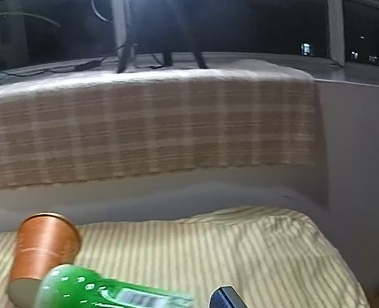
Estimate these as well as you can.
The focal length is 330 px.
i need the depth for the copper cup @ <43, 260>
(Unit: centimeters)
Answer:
25.9 centimeters
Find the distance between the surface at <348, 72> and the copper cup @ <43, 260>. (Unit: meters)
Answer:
1.411 meters
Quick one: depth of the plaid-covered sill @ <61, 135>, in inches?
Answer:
15.5 inches
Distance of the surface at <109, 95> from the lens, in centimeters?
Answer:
39.6 centimeters
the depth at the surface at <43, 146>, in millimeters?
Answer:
392 millimeters
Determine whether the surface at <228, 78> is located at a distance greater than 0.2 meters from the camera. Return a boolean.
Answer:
true
